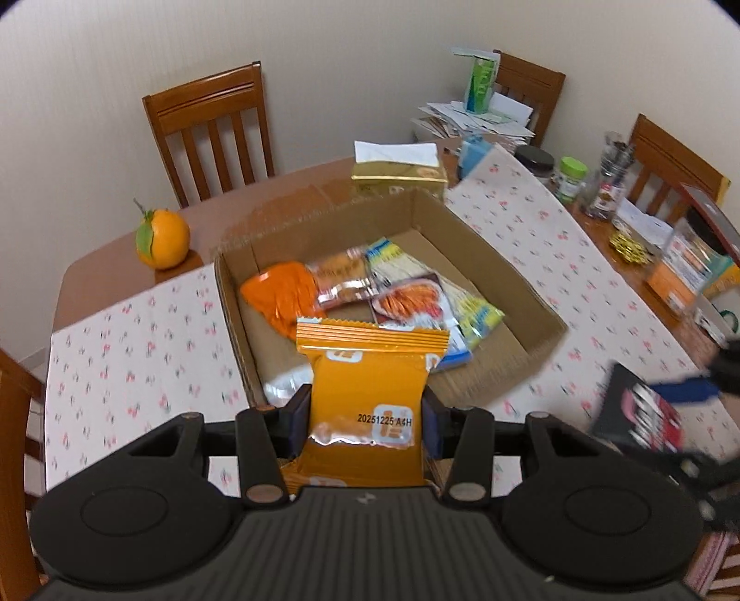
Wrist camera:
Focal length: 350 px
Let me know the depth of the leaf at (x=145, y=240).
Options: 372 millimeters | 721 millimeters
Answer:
372 millimeters
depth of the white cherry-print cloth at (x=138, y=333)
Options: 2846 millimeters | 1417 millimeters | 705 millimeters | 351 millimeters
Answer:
351 millimeters
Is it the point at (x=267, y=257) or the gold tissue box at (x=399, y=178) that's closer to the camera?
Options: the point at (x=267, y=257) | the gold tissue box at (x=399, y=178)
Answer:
the point at (x=267, y=257)
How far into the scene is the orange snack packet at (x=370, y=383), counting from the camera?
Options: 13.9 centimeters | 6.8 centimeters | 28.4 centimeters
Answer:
13.9 centimeters
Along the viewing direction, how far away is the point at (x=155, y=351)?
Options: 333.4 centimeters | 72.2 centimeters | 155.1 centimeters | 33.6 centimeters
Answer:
33.6 centimeters
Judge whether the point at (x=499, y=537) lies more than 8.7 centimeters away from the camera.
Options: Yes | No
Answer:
No
